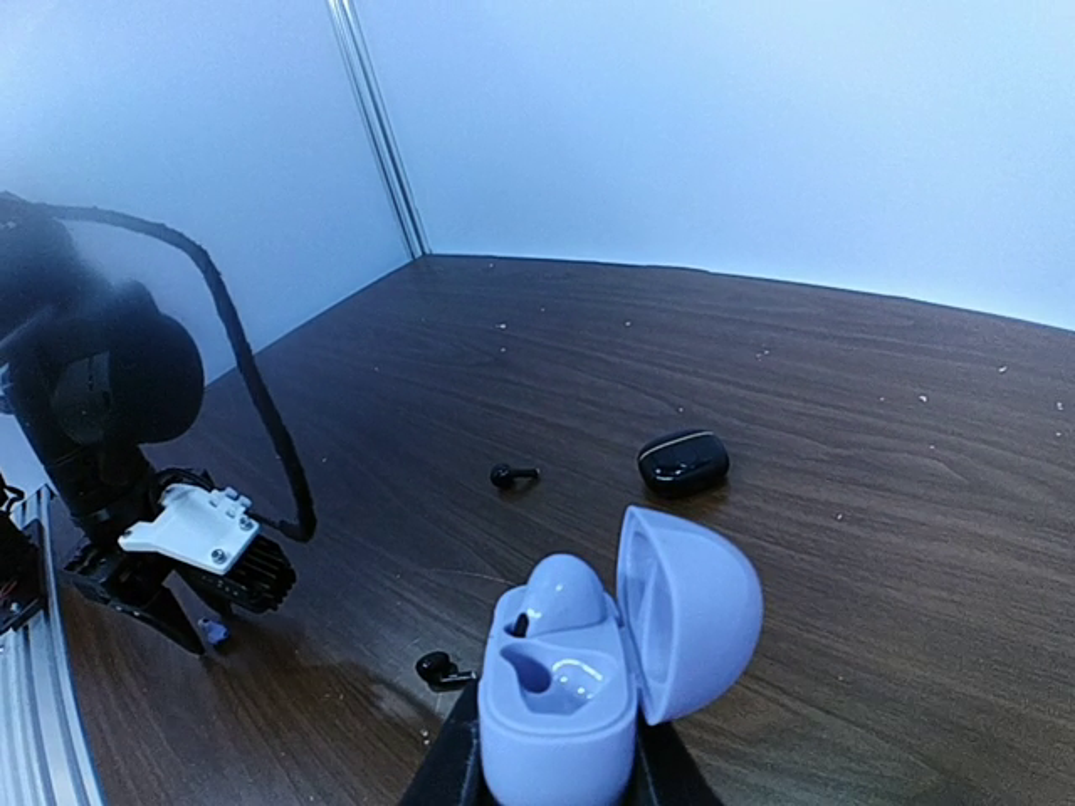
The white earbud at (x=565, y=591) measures 12 mm across.
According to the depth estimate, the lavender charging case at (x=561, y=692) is 71 mm from the camera.
